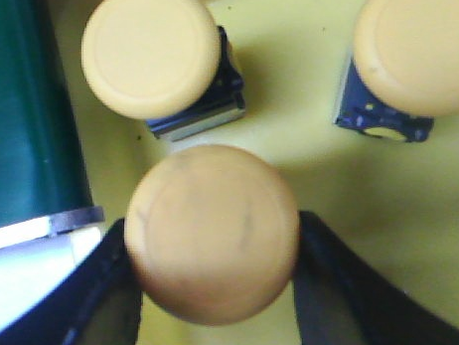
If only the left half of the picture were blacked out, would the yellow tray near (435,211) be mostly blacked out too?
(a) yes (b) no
(b) no

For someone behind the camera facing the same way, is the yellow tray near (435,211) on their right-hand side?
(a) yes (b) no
(a) yes

